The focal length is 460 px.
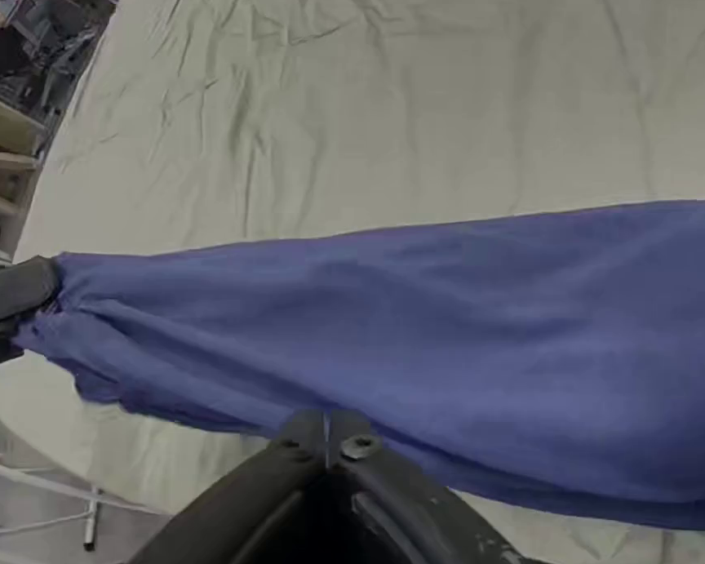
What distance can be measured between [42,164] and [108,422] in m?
3.104

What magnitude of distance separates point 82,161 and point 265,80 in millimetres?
440

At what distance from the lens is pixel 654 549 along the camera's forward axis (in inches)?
6.20

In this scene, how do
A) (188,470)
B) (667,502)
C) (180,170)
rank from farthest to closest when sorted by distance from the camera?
(180,170) → (188,470) → (667,502)

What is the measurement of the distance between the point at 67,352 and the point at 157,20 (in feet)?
2.385

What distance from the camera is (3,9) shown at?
2725 mm

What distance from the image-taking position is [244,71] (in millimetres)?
457

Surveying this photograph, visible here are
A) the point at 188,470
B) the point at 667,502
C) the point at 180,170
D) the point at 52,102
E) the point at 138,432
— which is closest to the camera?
the point at 667,502

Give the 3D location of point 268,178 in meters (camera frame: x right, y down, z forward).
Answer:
(-0.071, -0.087, 0.379)

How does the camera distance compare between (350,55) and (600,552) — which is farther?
(350,55)

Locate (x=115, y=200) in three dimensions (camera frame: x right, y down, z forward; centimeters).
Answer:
(-30.9, -9.9, 54.4)

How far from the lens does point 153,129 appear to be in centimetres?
54.2

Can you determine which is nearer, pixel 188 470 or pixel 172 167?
pixel 188 470

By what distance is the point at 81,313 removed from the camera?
0.246m

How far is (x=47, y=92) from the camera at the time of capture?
308.3cm

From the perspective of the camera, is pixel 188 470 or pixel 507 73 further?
pixel 188 470

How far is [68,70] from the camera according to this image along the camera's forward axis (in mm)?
3077

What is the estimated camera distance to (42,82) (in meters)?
3.107

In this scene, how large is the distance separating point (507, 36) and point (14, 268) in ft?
1.237

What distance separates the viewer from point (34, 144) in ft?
9.111

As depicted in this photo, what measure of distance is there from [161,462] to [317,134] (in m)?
0.308

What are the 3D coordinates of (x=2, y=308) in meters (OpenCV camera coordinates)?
(-0.228, 0.025, 0.247)

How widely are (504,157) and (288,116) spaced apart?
0.209 meters
